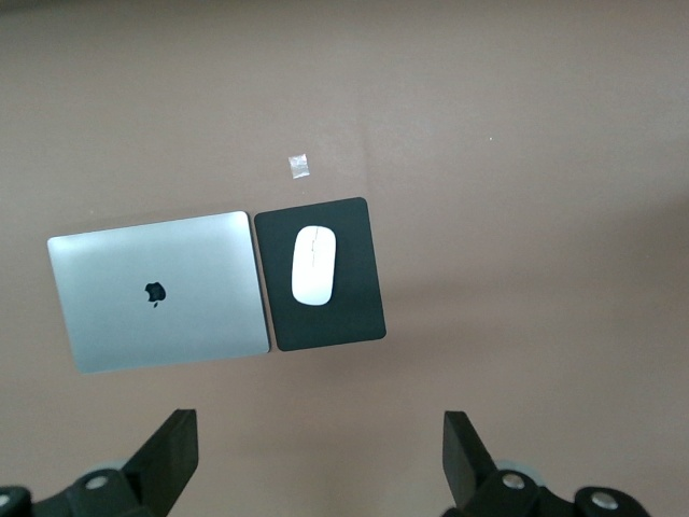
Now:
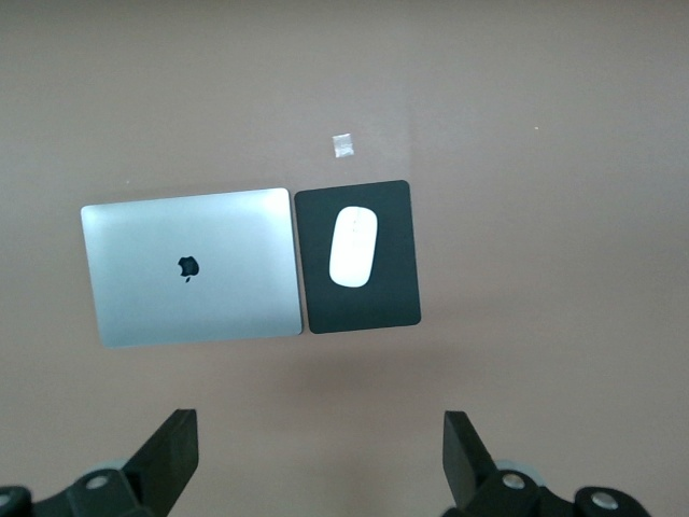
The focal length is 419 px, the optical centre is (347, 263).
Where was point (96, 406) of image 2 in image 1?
[76, 430]
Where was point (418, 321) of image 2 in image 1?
[383, 335]
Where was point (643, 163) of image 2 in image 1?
[599, 168]
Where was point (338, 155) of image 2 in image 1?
[295, 176]
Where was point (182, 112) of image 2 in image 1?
[139, 141]
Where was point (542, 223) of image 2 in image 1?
[501, 233]
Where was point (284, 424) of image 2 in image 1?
[259, 440]
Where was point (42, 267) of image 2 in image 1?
[14, 299]
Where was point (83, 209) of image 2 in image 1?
[50, 241]
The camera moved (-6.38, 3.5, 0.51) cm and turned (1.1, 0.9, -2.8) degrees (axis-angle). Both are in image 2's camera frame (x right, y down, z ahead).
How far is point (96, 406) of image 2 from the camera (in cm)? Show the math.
In image 1: (76, 430)
Lens distortion: small
Corrected for the turn = (76, 430) rotated by (-1.1, -0.9, 2.8) degrees = (56, 427)
Shift in x = 56 - 96 = -40 px
Pixels from centre = 56 - 347 = -291 px
Depth = (focal length * move right - pixels from centre * move ahead) / shift = (419 * (-6.38) - (-291) * 0.51) / (-40) = (-2673.22 - (-148.41)) / (-40) = -2524.81 / (-40) = 63.1 cm
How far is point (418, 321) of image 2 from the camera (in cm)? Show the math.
In image 1: (383, 335)
Lens distortion: small
Corrected for the turn = (383, 335) rotated by (-1.1, -0.9, 2.8) degrees = (373, 345)
Shift in x = 373 - 418 = -45 px
Pixels from centre = 373 - 347 = 26 px
Depth = (focal length * move right - pixels from centre * move ahead) / shift = (419 * (-6.38) - 26 * 0.51) / (-45) = (-2673.22 - 13.26) / (-45) = -2686.48 / (-45) = 59.7 cm
